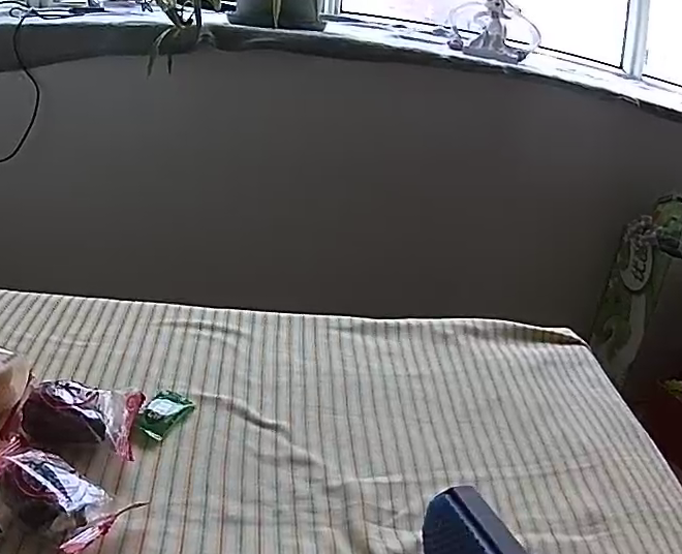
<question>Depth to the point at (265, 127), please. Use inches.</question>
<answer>Somewhere near 32.0 in.</answer>
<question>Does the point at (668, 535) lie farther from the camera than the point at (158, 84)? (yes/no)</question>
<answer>no</answer>
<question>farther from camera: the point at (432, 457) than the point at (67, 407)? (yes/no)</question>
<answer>yes</answer>
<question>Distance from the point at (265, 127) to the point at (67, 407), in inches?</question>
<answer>~22.5 in</answer>
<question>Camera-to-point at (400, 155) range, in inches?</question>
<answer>33.5 in, roughly.</answer>
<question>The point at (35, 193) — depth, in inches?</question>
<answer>31.5 in or so.</answer>
